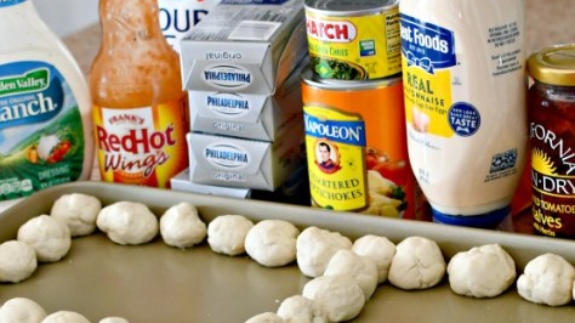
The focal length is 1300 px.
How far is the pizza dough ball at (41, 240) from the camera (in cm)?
108.1
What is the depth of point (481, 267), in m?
0.947
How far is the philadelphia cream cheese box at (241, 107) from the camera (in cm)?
105.6
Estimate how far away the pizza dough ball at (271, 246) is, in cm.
103.1
